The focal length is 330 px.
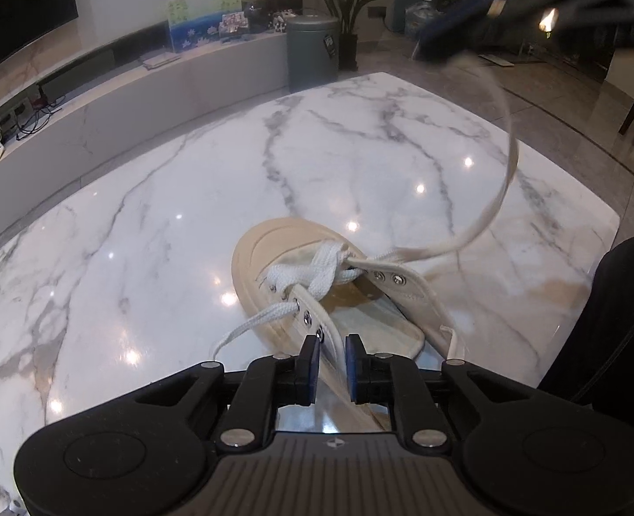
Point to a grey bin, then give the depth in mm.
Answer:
(312,48), 1251 mm

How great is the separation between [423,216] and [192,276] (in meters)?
0.255

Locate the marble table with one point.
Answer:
(153,236)

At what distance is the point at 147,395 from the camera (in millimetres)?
73

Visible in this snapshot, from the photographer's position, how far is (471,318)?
0.884 feet

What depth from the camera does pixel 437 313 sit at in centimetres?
19.7

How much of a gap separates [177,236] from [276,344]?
7.59 inches

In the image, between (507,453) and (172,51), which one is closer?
(507,453)

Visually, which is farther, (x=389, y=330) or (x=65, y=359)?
(x=65, y=359)

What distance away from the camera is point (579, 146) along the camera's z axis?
1271 millimetres

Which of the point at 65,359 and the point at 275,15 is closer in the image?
the point at 65,359

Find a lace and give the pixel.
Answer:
[509,166]

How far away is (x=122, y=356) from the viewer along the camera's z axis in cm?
25.5

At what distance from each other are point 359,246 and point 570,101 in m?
2.659

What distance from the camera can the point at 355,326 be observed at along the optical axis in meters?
0.212

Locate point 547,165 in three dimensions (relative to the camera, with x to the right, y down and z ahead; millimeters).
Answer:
(378, -156, 428)

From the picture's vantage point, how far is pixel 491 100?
1.509 m

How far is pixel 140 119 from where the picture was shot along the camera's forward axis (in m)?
1.205

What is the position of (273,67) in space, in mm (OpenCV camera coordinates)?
(-223, -938, 1413)

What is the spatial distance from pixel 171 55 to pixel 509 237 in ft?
5.100

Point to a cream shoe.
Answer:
(258, 254)
